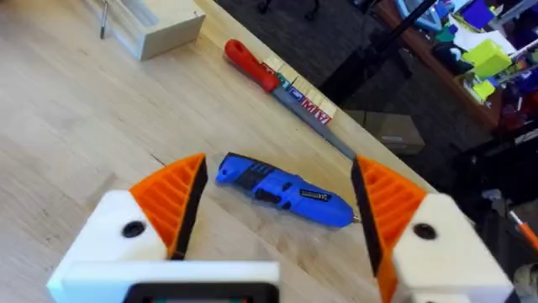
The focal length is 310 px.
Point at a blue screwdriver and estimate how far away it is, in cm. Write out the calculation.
Location: (286, 193)
Edges: (218, 165), (353, 216)
Apparent span = sqrt((353 - 218)^2 + (216 - 165)^2) = 144 px
Actual span: about 19.8 cm
Depth = focal length * actual span / apparent span = 310 * 19.8 / 144 = 42.6 cm
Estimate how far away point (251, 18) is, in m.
2.110
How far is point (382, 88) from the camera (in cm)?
247.5
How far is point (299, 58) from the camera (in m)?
2.150
